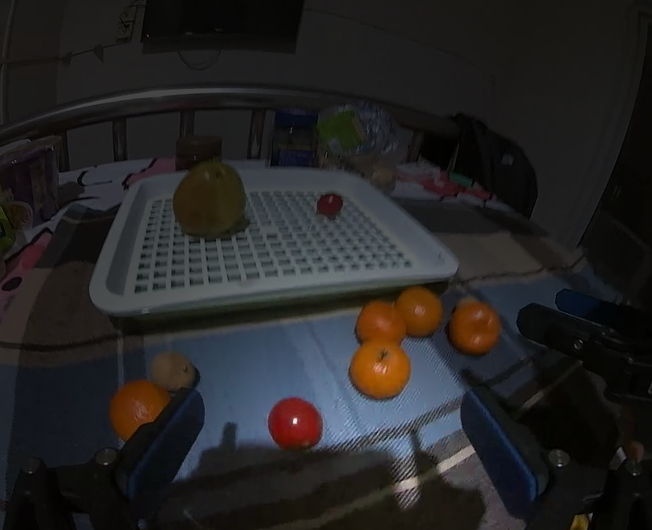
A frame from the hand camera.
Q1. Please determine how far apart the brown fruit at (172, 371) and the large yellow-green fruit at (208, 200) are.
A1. 0.156 meters.

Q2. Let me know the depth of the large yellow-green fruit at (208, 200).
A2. 0.258 meters.

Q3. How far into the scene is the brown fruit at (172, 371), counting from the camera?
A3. 0.154 meters.

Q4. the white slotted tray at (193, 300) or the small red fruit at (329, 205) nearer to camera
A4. The white slotted tray.

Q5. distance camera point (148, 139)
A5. 1.308 meters.

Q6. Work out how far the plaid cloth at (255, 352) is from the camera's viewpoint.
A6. 0.202 meters.

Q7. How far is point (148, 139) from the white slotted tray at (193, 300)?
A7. 1.543 meters.

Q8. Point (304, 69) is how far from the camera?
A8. 1.418 meters.

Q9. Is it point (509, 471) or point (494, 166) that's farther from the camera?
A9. Point (494, 166).

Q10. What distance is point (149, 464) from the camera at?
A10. 0.063 meters.

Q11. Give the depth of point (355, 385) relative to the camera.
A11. 0.186 meters.

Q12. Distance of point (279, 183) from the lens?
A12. 0.414 meters.

